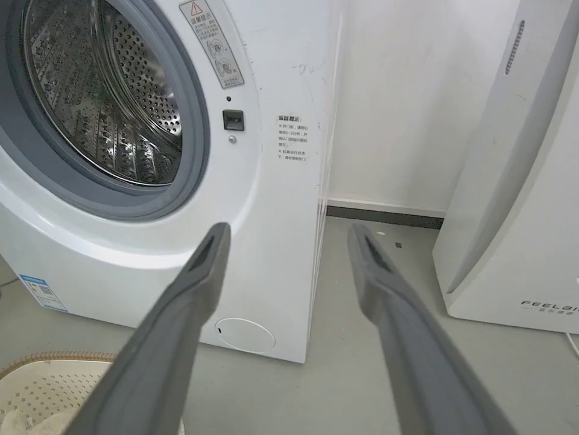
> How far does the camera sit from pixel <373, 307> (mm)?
About 87 millimeters from the camera.
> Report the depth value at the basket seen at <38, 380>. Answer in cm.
Somewhere near 45.4 centimeters.
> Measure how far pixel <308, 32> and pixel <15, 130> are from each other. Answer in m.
About 0.450 meters.
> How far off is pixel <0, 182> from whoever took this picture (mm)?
About 457 millimeters.
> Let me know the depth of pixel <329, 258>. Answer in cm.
About 84.2 centimeters.
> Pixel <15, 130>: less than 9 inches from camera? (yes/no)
No.
